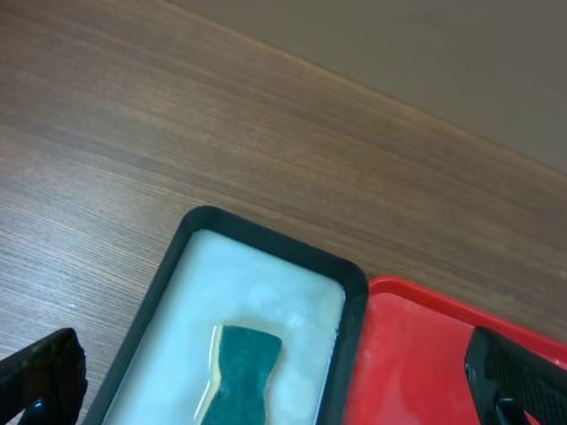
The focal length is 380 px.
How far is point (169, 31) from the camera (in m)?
0.502
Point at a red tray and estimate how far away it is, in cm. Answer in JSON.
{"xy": [410, 388], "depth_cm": 36.9}
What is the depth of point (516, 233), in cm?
48.9
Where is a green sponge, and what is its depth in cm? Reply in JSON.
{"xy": [245, 353], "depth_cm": 32.3}
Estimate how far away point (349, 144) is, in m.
0.488
